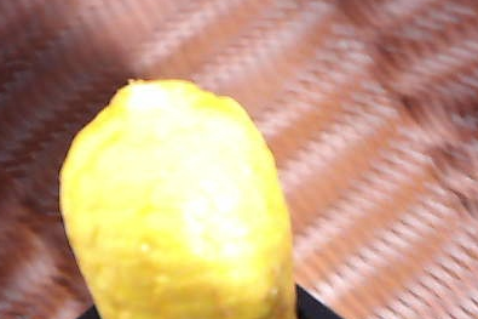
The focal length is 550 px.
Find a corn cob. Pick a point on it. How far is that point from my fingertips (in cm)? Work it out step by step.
Where the fingertips would meet: pixel (208, 301), depth ≈ 13.3 cm
Corn cob: pixel (177, 263), depth ≈ 9.6 cm
Forward = object depth - fingertip depth = 9.6 - 13.3 = -3.7 cm
Right of the fingertips ≈ -0.5 cm
Down from the fingertips ≈ -1.4 cm
Total distance = sqrt(forward^2 + right^2 + down^2) = sqrt((-3.7)^2 + (-0.5)^2 + (-1.4)^2) = 4.0 cm
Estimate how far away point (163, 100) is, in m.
0.101
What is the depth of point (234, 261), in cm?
9.8
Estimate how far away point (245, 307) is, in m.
0.102
